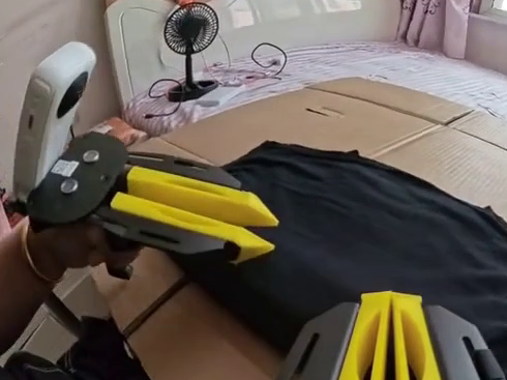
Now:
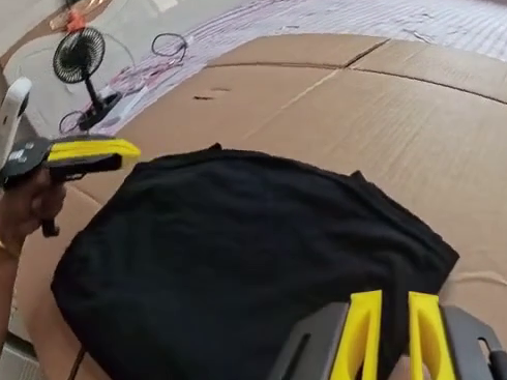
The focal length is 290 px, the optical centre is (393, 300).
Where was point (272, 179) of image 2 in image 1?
[417, 193]
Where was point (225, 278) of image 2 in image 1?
[390, 254]
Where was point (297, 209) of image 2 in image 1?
[446, 220]
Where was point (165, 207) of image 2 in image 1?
[307, 185]
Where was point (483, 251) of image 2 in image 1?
out of view
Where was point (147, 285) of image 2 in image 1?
[299, 240]
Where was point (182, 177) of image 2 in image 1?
[322, 167]
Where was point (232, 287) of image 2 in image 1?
[399, 263]
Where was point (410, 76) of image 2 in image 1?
[499, 145]
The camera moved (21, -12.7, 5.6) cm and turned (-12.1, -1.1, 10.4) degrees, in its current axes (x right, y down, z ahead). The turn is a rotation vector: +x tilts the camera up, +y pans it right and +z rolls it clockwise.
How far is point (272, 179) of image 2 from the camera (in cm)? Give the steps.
In image 1: (417, 193)
Lens distortion: too large to triangulate
Depth by eye ≈ 43.8 cm
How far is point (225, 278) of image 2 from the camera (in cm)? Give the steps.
In image 1: (390, 254)
Lens distortion: too large to triangulate
Depth by eye ≈ 35.5 cm
